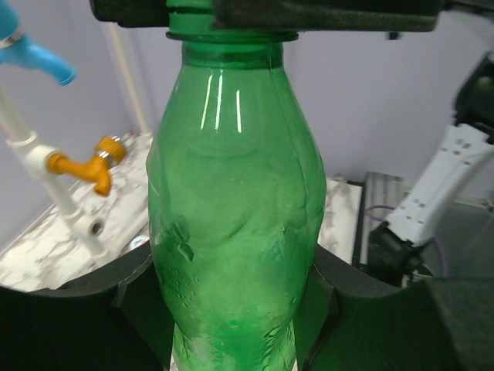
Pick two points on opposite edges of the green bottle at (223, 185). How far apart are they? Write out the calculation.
Actual size ≈ 5.0 cm
Endpoints: (149, 185), (326, 185)
Size in pixels = 326 - 149 = 177 px
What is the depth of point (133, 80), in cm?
77.0
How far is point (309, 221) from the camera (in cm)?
8.5
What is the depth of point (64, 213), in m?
0.488
